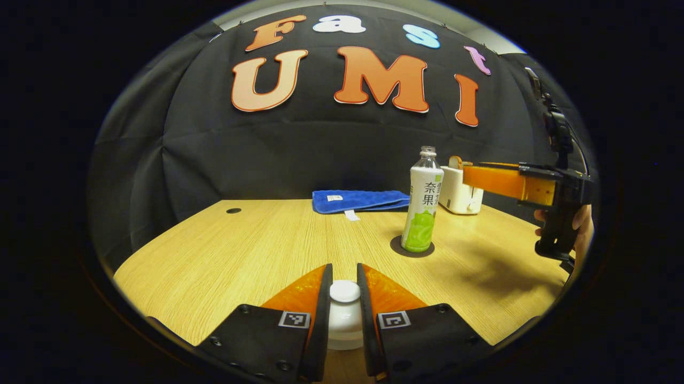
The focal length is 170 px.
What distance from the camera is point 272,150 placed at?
0.58 metres

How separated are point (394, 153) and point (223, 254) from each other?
0.63 meters

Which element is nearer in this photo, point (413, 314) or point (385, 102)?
point (413, 314)

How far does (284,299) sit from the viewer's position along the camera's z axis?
86mm

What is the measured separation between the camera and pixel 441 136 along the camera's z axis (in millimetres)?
548

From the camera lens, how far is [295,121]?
21.43 inches

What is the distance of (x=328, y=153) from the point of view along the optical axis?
0.60 metres

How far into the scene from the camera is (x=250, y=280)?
8.24 inches

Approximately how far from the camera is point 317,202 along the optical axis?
587 mm

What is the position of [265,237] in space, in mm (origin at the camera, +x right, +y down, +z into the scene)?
(-184, 116, 369)

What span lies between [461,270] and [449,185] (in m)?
0.36

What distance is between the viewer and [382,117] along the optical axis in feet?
1.79

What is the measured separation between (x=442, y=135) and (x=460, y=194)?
0.921ft

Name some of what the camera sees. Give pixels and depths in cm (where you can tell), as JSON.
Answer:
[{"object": "dark round coaster", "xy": [398, 247], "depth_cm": 32.6}, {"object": "wooden table", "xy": [241, 250], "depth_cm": 29.3}, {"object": "white teacup lid", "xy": [344, 292], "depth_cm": 10.1}, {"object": "water bottle", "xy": [421, 202]}, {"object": "folded blue cloth", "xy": [358, 200], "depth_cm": 57.1}, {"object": "cream toaster", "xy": [460, 192], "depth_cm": 44.5}]

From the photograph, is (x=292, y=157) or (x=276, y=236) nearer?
(x=276, y=236)

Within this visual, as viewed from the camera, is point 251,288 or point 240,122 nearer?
point 251,288

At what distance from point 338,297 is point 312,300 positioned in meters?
0.02

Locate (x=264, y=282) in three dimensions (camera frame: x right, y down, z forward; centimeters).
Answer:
(-12.1, 15.4, 21.2)
